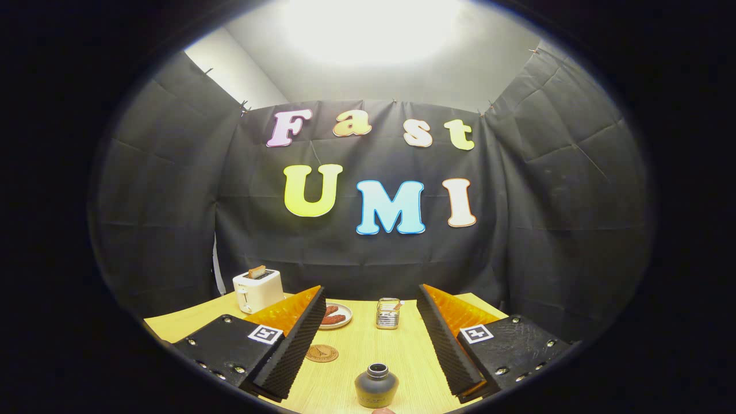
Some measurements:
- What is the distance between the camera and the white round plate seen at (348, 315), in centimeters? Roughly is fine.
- roughly 57 centimeters
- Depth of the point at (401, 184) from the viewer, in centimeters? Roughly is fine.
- roughly 92 centimeters
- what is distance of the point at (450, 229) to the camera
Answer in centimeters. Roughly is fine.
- roughly 86 centimeters
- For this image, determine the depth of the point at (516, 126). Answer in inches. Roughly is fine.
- roughly 28 inches
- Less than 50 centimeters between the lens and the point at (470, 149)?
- no
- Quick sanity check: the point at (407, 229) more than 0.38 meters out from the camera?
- yes
